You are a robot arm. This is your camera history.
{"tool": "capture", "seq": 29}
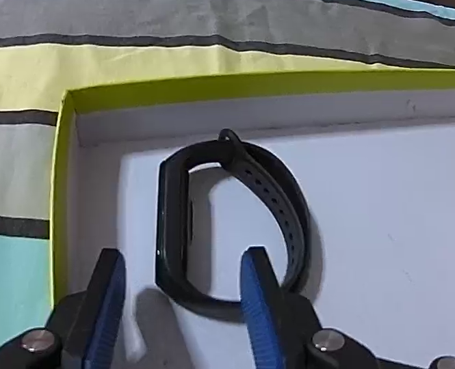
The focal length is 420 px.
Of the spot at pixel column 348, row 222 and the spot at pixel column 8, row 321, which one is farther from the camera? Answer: spot at pixel column 348, row 222
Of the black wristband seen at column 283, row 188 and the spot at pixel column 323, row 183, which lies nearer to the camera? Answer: black wristband seen at column 283, row 188
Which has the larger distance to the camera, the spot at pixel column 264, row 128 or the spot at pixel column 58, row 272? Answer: spot at pixel column 264, row 128
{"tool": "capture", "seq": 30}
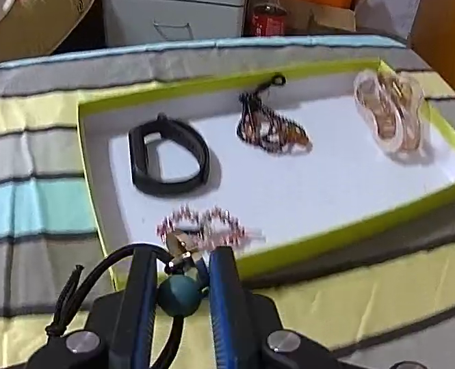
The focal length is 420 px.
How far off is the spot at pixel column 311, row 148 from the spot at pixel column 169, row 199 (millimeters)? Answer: 119
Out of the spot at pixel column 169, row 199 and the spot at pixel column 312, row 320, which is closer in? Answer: spot at pixel column 312, row 320
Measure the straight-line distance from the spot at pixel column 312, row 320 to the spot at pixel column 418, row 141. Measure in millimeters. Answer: 170
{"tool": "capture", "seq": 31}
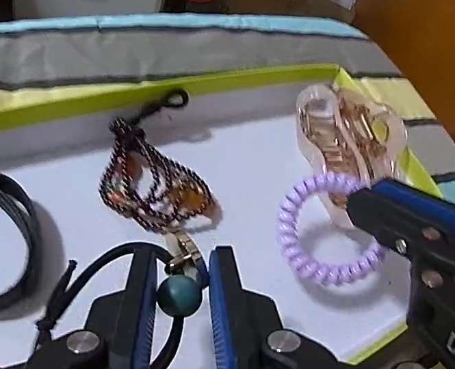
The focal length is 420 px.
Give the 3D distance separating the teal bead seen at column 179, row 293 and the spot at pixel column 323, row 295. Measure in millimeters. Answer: 99
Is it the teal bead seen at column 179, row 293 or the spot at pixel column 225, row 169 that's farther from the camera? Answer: spot at pixel column 225, row 169
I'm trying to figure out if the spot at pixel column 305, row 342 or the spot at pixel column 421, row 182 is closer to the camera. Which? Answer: spot at pixel column 305, row 342
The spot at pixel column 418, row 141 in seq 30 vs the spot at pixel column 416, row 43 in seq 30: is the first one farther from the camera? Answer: No.
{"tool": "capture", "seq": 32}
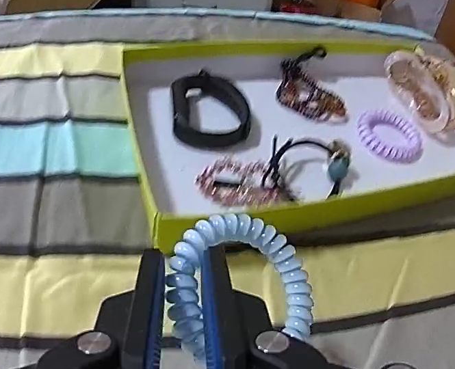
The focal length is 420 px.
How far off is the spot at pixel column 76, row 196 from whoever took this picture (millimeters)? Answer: 230
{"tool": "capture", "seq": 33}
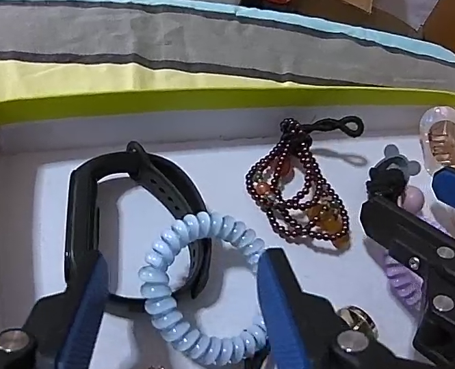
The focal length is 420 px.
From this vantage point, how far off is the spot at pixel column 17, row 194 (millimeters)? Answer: 153
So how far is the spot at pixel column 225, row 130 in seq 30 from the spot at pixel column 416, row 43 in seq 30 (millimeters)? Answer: 1310
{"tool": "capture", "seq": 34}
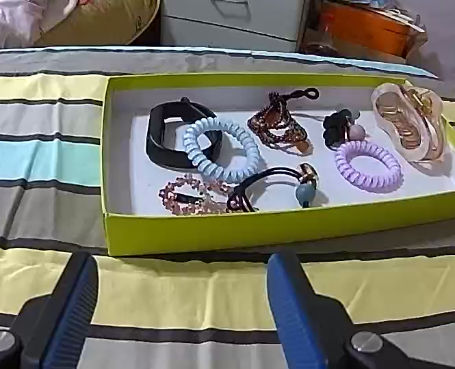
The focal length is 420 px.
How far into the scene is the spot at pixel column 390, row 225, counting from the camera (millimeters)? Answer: 265
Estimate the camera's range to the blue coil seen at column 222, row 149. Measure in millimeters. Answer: 308
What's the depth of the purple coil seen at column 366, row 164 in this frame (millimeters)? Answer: 319
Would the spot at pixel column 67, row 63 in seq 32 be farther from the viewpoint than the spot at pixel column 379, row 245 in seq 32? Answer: Yes.
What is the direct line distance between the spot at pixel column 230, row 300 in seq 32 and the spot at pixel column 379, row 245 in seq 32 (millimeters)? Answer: 176
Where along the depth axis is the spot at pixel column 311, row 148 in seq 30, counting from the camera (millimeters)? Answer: 319
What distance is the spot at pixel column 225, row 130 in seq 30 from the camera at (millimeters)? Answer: 322
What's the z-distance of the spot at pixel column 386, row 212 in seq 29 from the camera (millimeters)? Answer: 170
